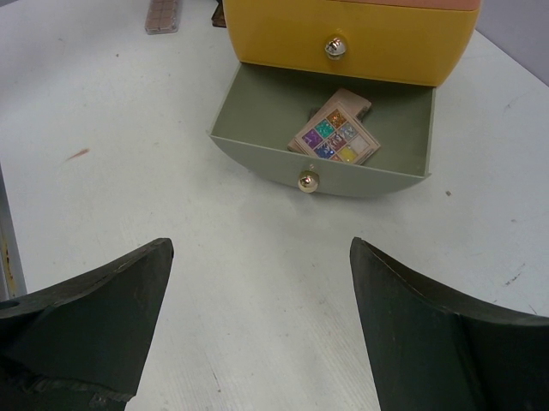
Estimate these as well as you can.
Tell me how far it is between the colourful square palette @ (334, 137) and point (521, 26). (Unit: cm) Around 31.8 centimetres
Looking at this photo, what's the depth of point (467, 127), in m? Around 0.428 metres
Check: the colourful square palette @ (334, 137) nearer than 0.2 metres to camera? Nope
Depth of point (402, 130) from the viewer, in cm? Around 36.5 centimetres
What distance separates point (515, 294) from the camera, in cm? Around 33.8 centimetres
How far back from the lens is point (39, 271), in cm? Around 38.8 centimetres
